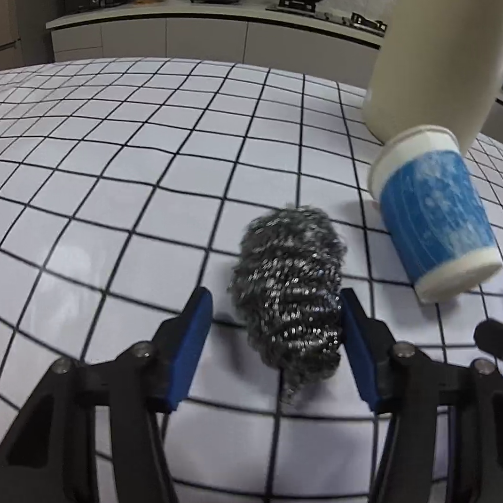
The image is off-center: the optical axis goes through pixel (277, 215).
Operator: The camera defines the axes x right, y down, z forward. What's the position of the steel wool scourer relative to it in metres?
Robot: (0.008, 0.025, 0.104)
